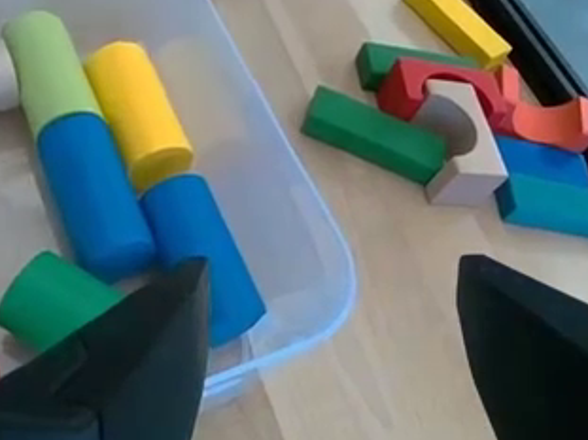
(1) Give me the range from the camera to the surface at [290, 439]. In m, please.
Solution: 0.238 meters
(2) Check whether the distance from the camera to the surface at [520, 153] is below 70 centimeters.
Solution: Yes
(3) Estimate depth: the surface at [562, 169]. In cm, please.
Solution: 34.9 centimeters
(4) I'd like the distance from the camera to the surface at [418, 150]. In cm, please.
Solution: 32.0 centimeters
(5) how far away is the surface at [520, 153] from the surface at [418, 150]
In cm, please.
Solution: 6.6 centimeters
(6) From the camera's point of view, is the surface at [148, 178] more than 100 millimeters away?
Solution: Yes
